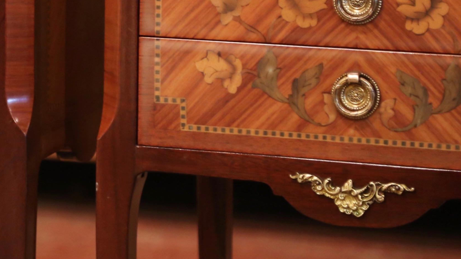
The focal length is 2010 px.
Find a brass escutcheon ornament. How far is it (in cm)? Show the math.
Position in the image: (350, 193)
Opposite edges: (290, 178), (413, 191)
Apparent size = √((413 − 290)² + (191 − 178)²) = 124 px
Real size ≈ 10.1 cm
Distance from the camera = focal length × real size ÷ apparent size = 2010 × 10.1 ÷ 124 = 163.7 cm
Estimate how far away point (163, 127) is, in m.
1.667
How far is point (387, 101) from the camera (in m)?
1.618
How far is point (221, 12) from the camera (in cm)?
164.5
